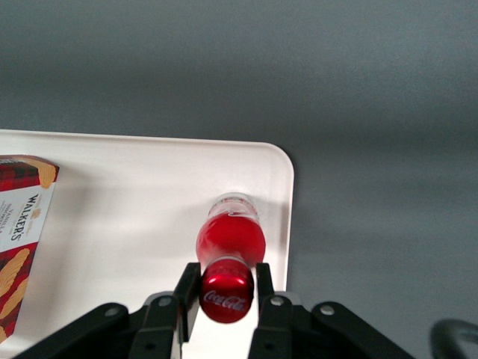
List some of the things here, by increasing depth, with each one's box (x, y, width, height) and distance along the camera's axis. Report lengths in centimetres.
1. red Walkers shortbread box: [0, 155, 58, 188], 27.5 cm
2. white plastic tray: [0, 130, 294, 229], 31.9 cm

